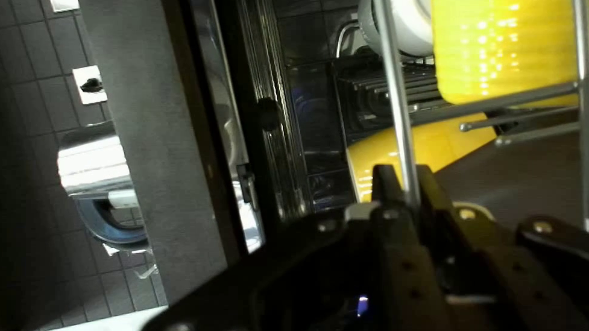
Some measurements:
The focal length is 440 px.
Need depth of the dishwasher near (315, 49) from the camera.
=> About 27.2 in.
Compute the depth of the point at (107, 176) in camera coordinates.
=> About 24.6 in.
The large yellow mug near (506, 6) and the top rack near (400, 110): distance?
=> About 2.8 in.
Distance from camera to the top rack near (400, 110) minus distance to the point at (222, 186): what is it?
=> About -4.6 in.
